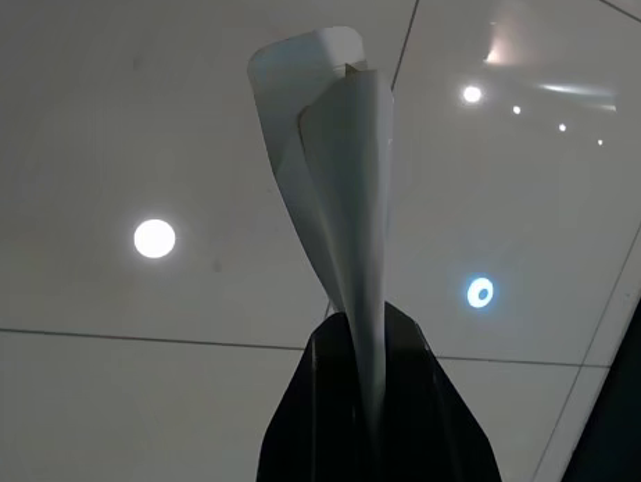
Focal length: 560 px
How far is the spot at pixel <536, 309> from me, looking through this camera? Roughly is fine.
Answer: 859 millimetres
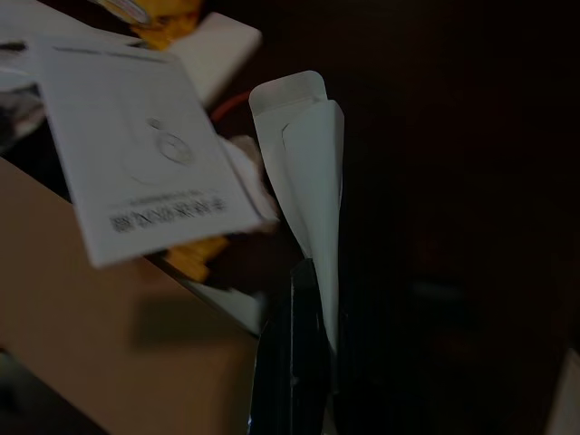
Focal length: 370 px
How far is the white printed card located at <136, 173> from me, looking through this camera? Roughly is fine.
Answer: 114 millimetres
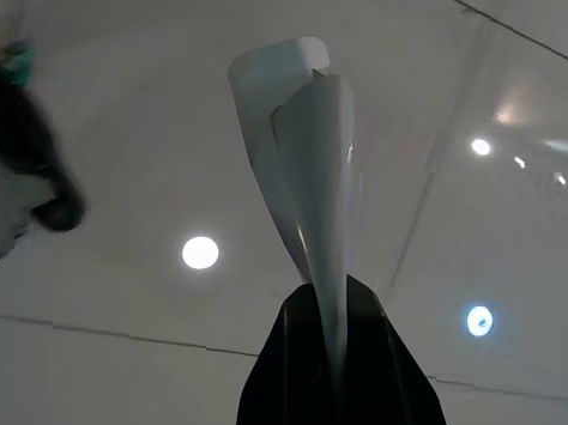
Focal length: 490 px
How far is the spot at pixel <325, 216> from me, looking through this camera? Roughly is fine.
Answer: 85 millimetres
